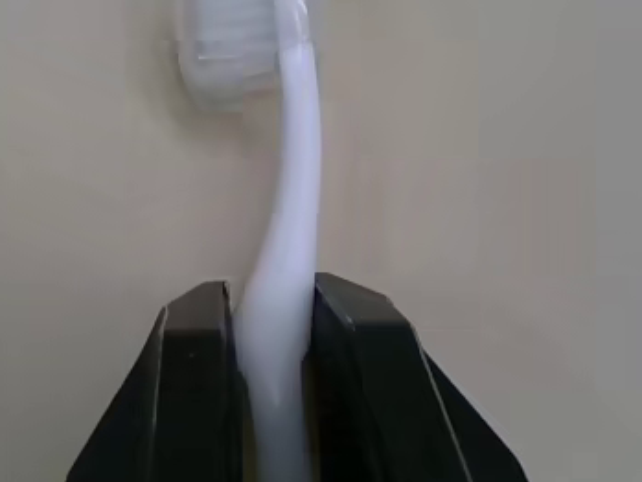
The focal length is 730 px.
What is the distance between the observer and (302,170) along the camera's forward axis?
99mm

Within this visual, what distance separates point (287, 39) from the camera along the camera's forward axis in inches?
4.27

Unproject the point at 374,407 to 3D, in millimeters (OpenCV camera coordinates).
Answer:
(5, 15, 65)

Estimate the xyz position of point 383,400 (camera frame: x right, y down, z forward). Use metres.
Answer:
(0.005, 0.014, 0.066)

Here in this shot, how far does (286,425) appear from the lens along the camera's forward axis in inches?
3.11

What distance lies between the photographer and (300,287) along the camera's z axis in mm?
86

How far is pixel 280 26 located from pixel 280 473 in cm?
6.6

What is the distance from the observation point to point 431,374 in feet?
0.23

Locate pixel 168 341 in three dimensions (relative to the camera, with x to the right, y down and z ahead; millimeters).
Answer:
(-15, 10, 70)

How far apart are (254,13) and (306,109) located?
0.02 meters

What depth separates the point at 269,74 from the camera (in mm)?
111

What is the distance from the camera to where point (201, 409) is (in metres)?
0.06

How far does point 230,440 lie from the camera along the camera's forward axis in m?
0.06

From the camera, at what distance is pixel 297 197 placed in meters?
0.10
